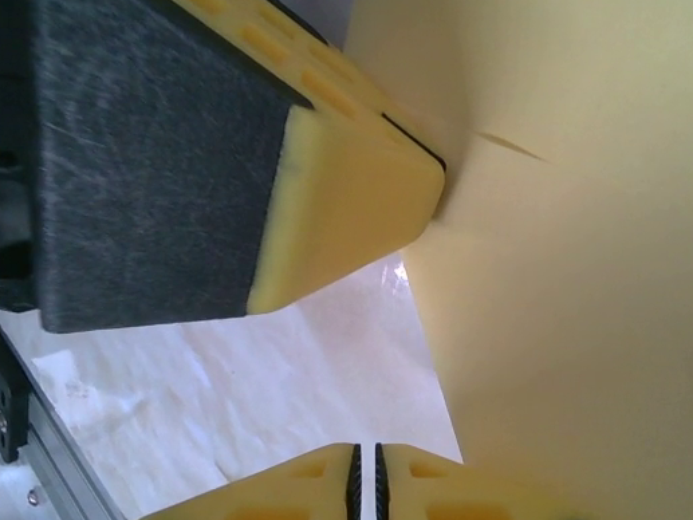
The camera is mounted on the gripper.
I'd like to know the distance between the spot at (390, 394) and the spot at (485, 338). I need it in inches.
1.2

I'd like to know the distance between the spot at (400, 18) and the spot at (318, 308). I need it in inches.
2.7

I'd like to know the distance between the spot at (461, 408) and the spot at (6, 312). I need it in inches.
11.9

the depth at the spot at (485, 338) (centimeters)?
10.2

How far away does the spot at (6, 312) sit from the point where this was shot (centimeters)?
31.2

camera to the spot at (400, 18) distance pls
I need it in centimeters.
10.4

